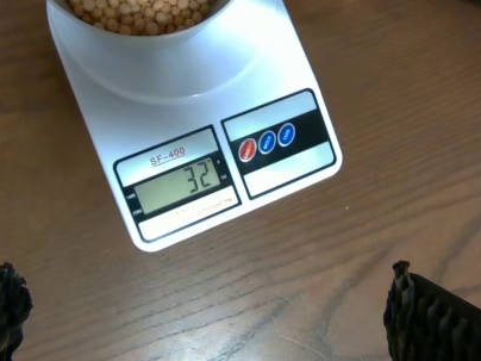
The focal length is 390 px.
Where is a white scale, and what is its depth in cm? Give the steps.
Location: (216, 143)
Opposite edges: (89, 132), (302, 50)
Apparent span = sqrt((302 - 89)**2 + (132 - 50)**2) = 228 px
Actual span ~ 15.1 cm
Distance = focal length * actual span / apparent span = 390 * 15.1 / 228 = 25.8 cm
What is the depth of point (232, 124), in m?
0.25
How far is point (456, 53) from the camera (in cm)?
30.7
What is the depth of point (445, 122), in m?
0.30
